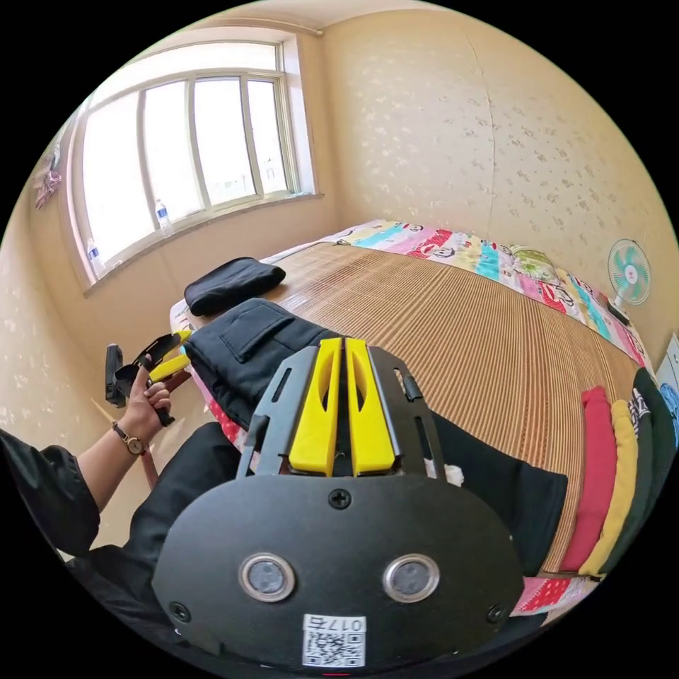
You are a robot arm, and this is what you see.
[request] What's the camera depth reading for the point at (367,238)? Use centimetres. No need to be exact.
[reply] It's roughly 107 cm from the lens.
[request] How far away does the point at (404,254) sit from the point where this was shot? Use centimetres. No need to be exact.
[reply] Depth: 82 cm.
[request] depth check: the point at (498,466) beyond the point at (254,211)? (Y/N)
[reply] N
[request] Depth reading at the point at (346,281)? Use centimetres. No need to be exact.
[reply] It's 65 cm away.
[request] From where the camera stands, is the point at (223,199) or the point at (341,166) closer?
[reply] That's the point at (223,199).
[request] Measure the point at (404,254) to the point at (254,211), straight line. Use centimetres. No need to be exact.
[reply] Looks like 107 cm.
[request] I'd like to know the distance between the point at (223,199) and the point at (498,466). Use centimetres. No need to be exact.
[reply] Around 184 cm.
